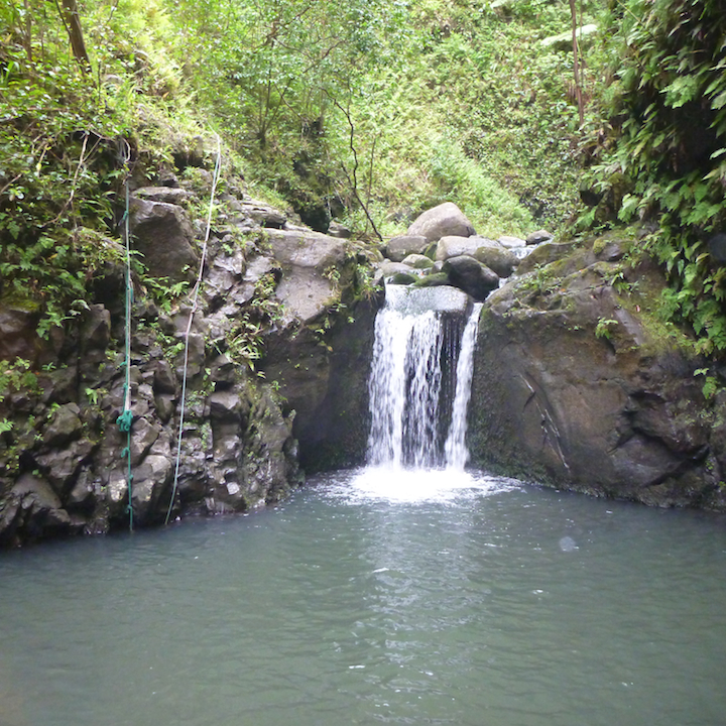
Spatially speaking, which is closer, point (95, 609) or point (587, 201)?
point (95, 609)

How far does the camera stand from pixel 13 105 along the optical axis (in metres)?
6.93

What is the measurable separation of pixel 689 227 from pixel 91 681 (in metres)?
8.27

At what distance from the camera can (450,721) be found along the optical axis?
381 centimetres

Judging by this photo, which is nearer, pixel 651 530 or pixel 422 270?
pixel 651 530

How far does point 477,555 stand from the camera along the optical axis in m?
6.59

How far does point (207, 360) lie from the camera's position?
8.28m

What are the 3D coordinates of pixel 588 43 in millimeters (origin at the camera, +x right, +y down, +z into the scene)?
(7094, -10046, 19938)

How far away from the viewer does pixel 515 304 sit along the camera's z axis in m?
9.94

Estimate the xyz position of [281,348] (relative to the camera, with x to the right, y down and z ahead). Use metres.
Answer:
(-1.19, -0.21, 9.30)

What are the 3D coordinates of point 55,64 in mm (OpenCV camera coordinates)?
(-3852, -3750, 7945)

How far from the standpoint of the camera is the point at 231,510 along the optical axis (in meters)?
7.89

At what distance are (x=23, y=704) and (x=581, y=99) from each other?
12500 millimetres

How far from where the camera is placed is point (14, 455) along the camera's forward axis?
636cm

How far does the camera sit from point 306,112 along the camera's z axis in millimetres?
14766

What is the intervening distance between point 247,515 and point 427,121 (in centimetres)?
1885

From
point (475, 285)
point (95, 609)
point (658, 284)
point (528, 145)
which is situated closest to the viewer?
point (95, 609)

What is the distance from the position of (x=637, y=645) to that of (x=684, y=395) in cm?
451

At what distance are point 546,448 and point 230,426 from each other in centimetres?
469

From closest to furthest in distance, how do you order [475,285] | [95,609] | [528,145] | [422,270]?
[95,609] < [475,285] < [422,270] < [528,145]

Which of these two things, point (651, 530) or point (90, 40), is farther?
point (90, 40)

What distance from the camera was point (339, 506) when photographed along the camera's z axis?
838cm

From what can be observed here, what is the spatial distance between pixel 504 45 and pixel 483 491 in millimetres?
20170
